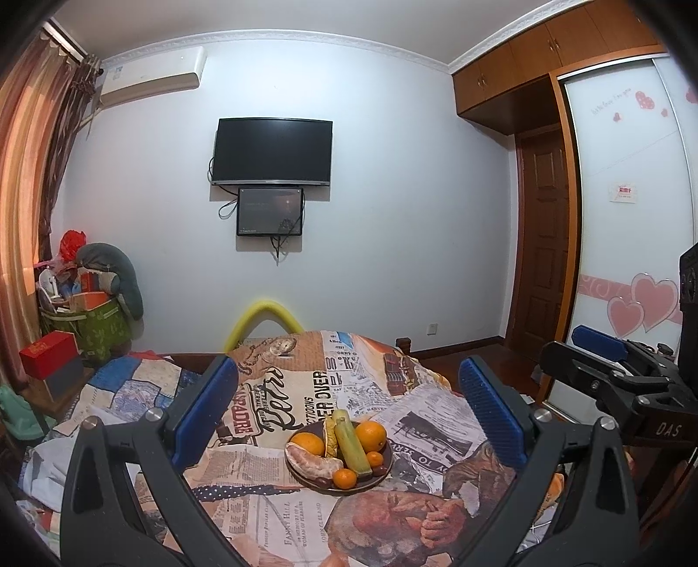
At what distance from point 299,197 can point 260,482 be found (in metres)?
1.468

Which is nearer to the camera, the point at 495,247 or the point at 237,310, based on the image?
the point at 237,310

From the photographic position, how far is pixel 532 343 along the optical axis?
1.910m

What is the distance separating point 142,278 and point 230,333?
71.9 cm

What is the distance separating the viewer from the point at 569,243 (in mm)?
1041

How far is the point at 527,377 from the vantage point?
1.657 m

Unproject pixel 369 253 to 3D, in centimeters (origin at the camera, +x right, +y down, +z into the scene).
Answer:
(12.9, -19.1, 180.0)

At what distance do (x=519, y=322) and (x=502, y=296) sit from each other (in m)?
0.316

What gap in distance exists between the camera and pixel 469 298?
2148mm

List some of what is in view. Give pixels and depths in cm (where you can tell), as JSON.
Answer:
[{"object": "TV", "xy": [273, 151], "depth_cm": 143.3}, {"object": "yellow foam arch", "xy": [264, 321], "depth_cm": 166.5}, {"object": "wardrobe", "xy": [628, 218]}, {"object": "green bag", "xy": [92, 323]}, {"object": "newspaper-print cloth", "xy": [271, 515]}]

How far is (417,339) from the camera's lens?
6.734 ft

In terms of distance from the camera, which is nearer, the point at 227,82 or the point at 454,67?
the point at 227,82

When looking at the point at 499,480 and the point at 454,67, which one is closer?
the point at 499,480

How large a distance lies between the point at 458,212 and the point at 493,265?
2.046 ft

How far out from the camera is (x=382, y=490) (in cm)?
33.2

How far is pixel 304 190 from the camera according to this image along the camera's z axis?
1.603 m

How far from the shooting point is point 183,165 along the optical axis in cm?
134.5

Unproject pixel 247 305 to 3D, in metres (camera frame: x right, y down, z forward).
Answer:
(-0.655, 0.152, 1.618)
